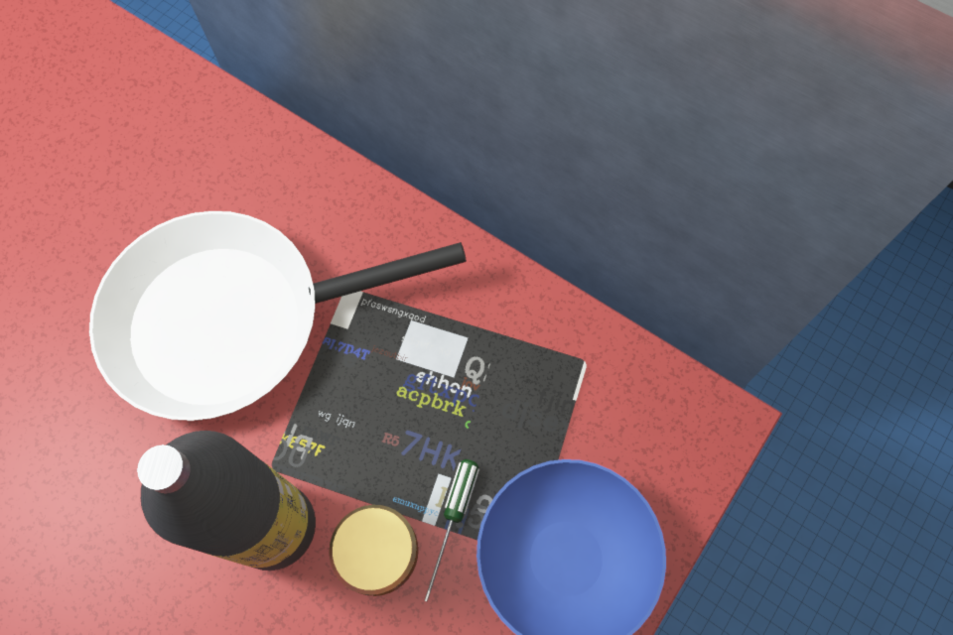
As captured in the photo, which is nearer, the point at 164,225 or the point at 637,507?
the point at 637,507

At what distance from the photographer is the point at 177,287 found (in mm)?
943

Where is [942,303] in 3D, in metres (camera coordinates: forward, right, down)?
(1.890, 1.061, -0.033)

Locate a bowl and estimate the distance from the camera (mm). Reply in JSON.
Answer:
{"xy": [571, 552], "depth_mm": 828}

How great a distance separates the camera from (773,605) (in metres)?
1.66

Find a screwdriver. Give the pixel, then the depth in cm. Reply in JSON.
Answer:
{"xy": [457, 503], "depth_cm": 83.2}

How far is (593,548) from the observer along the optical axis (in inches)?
32.66

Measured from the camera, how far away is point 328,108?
1.65 metres

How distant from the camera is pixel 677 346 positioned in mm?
1563

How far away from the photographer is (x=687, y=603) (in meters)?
1.67

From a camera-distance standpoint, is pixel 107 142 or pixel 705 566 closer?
pixel 107 142

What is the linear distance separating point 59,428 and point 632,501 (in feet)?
1.99

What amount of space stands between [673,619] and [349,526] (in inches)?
41.93

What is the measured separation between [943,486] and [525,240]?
3.377 ft

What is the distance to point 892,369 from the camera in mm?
1835

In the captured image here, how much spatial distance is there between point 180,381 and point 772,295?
826mm

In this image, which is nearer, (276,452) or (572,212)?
(276,452)

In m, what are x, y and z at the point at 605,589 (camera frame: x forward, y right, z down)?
(0.813, 0.126, 0.267)

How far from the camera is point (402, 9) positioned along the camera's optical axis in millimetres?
1195
